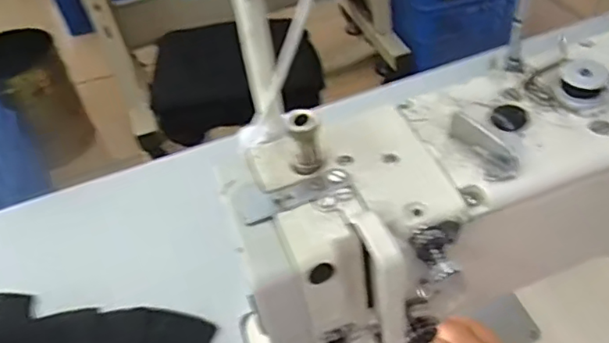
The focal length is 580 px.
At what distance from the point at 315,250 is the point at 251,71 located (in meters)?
0.100

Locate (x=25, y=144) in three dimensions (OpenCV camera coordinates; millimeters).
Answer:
(-692, -72, 1554)

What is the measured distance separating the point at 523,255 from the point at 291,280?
19.0 cm

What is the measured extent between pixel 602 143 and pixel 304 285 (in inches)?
6.81

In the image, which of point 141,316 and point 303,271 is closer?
point 303,271

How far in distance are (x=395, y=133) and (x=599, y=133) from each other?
0.109 m

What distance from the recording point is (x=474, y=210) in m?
0.276

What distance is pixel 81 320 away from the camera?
20.39 inches

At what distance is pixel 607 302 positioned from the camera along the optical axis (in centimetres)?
46.2

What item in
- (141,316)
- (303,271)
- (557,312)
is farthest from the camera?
(141,316)

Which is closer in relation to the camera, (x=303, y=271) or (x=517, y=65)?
(x=303, y=271)

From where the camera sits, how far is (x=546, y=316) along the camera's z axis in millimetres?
467

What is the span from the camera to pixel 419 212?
27.4 centimetres

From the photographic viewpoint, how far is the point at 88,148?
74.03 inches

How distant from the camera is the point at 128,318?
514mm

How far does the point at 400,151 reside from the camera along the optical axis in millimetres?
300

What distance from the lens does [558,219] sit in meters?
0.356

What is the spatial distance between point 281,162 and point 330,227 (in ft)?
0.170

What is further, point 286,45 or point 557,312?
point 557,312

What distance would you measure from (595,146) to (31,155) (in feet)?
4.999

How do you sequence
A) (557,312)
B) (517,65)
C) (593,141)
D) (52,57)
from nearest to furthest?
(593,141)
(517,65)
(557,312)
(52,57)

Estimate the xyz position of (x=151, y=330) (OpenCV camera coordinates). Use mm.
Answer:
(-125, 132, 512)

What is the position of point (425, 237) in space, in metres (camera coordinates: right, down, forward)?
(0.058, 0.031, 0.271)
